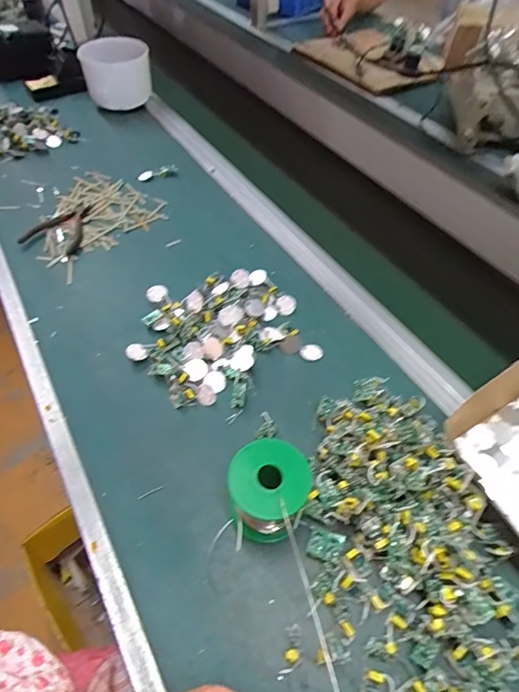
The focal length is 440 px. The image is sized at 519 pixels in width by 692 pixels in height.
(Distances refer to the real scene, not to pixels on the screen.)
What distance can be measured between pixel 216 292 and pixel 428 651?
43.1 centimetres

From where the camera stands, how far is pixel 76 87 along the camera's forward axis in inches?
40.64

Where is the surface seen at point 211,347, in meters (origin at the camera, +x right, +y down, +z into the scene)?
(-0.057, 0.001, 0.522)

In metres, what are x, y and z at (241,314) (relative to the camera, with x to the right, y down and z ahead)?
(-0.023, -0.039, 0.553)

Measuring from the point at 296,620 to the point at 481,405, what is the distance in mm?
269

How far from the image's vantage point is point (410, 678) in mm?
341

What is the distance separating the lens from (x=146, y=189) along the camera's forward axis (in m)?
0.77

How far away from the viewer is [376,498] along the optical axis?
15.32 inches

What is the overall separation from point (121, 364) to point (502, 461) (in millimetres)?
427

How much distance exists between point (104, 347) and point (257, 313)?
0.640ft

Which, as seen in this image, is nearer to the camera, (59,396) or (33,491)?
(59,396)

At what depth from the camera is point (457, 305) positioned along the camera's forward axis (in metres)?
1.03

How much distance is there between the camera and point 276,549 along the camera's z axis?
1.319ft

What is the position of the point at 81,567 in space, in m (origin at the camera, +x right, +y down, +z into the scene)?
(-0.419, 0.521, 1.040)

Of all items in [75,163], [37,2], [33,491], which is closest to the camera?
[75,163]

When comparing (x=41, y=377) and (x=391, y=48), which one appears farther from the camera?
(x=391, y=48)

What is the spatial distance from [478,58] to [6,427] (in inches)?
57.65

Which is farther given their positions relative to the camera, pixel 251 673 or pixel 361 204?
pixel 361 204

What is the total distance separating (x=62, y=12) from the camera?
1162mm

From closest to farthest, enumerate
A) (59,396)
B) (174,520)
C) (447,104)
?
(174,520) → (59,396) → (447,104)

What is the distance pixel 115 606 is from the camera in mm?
369

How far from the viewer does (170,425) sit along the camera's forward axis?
481 millimetres

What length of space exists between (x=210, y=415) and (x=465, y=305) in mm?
762
